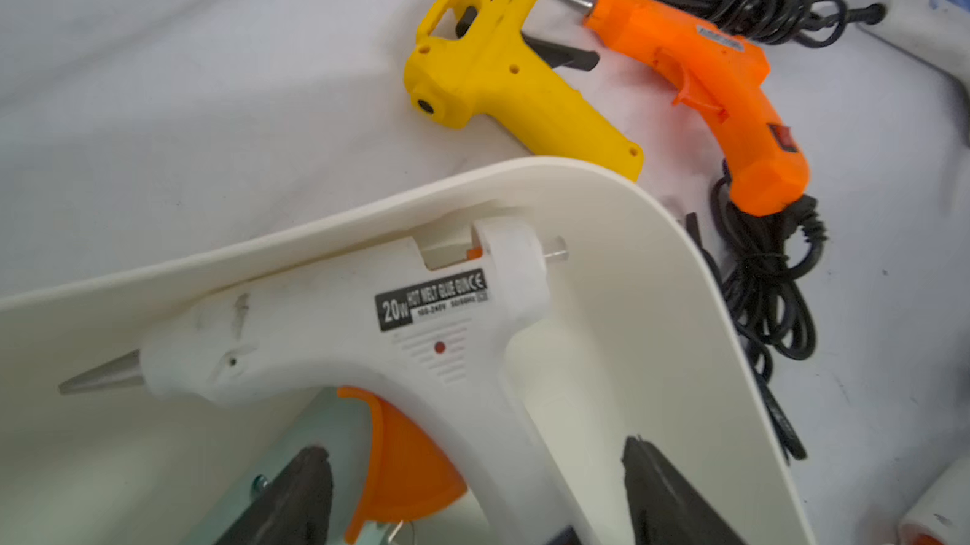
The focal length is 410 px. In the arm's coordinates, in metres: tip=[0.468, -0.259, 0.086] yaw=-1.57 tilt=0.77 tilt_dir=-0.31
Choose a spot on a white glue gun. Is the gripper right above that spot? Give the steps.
White glue gun: at (375, 323)
Going straight down, the gripper lands at: (464, 459)
Offset right in the image ~ -0.022 m
Offset up in the image ~ 0.028 m
Image right, in the arm's axes = (cos(yaw), sin(yaw)) = (cos(-1.57), sin(-1.57)) = (0.001, -1.000)
Image up, in the arm's axes = (-sin(yaw), cos(yaw)) = (1.000, 0.001)
Move = offset right * image right + offset up * image up = -0.022 * (0.001, -1.000) + 0.028 * (1.000, 0.001) = (0.028, 0.022) m
New position = tip + move = (0.468, -0.259) + (0.028, 0.022) = (0.496, -0.237) m
Length of the move = sqrt(0.028**2 + 0.022**2) = 0.036 m
Lined up (within 0.02 m)? 0.036 >= 0.02, so no
